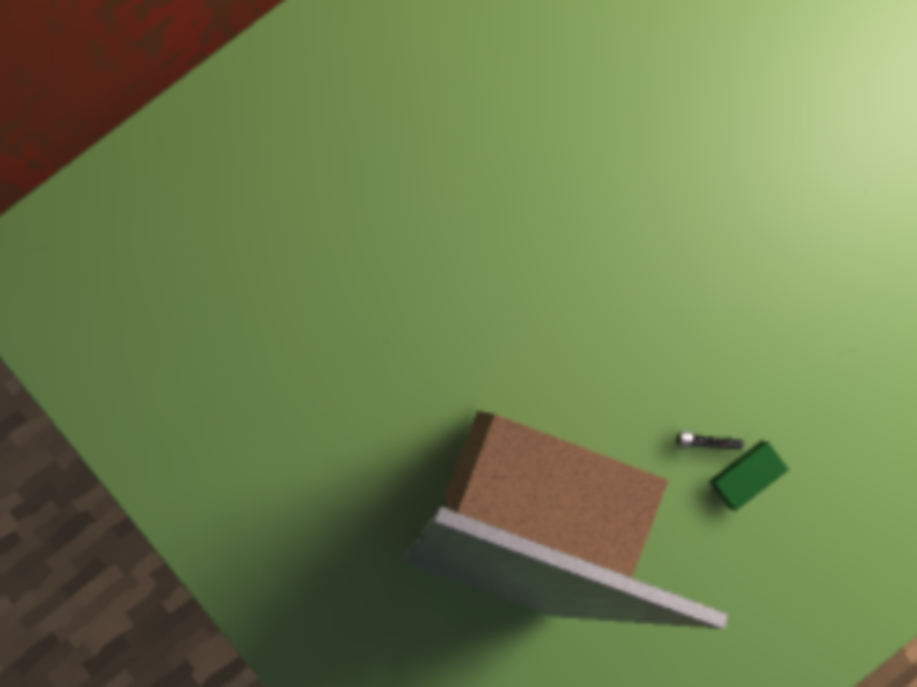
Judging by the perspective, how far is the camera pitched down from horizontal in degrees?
85
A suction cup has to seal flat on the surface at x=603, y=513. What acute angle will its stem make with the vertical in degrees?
0
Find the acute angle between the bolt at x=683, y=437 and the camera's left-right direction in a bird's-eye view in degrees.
5
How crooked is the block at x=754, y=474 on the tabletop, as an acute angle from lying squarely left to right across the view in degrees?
37
